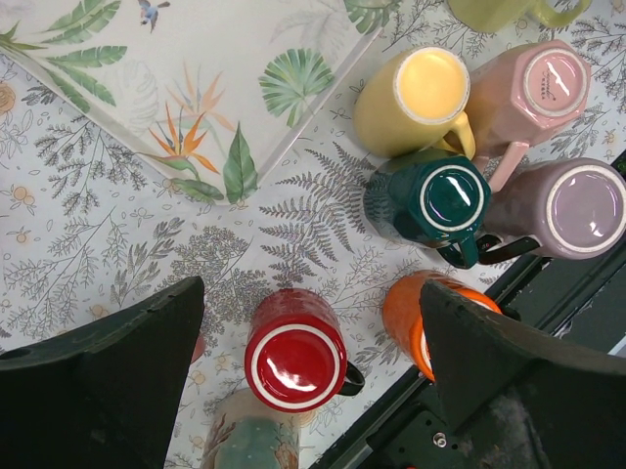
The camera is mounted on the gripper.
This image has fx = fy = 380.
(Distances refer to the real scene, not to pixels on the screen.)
<question>Please determine how far apart the spot at pixel (260,203) and the spot at pixel (369,229) are. Tell me briefly.</question>
<answer>Straight line: 11.0cm.</answer>
<question>Tell me the distance from the viewpoint to the spot at pixel (44,129). Answer in a sentence.</question>
<answer>It's roughly 35.2cm from the lens.</answer>
<question>The spot at pixel (313,125) is less than 77cm from camera, true?</question>
<answer>Yes.</answer>
<question>Please report the distance between the lens and the spot at pixel (394,335). Answer in a sentence.</question>
<answer>The spot at pixel (394,335) sits about 35.9cm away.</answer>
<question>From this vantage point, how far off is the spot at pixel (409,197)? Tell me briefly.</question>
<answer>Depth: 27.1cm.</answer>
